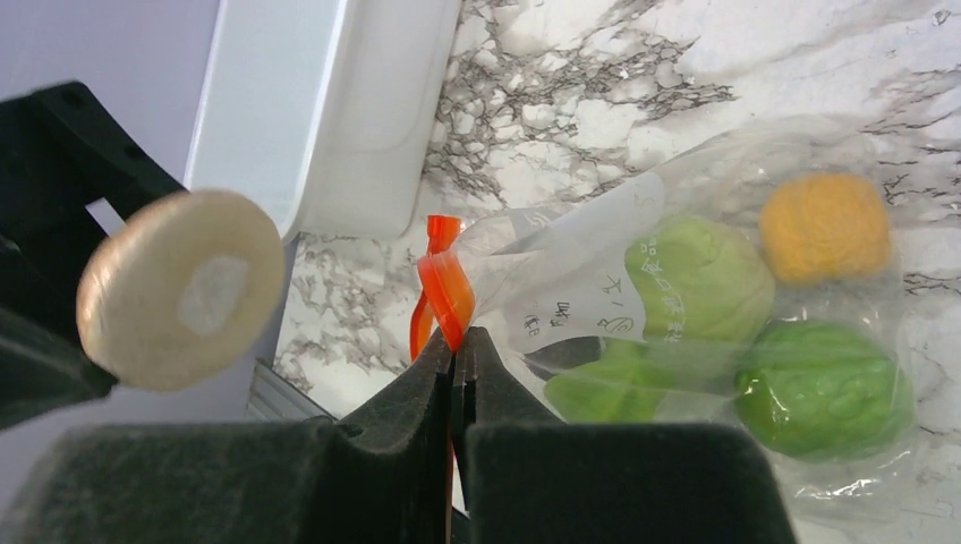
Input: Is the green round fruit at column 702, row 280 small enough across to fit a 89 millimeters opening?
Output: Yes.
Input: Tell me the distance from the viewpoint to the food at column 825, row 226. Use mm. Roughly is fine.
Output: 248 millimeters.
